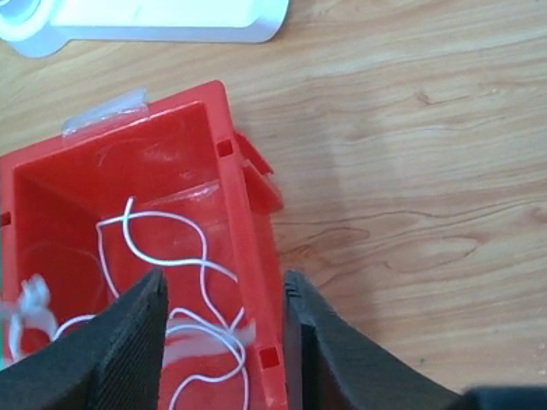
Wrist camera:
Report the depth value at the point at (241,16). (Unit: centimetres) 34.2
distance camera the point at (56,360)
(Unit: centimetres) 8.8
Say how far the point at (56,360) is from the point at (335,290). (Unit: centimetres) 22.2
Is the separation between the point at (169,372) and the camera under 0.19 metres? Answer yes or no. no
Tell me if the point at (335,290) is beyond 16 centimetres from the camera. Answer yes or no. yes
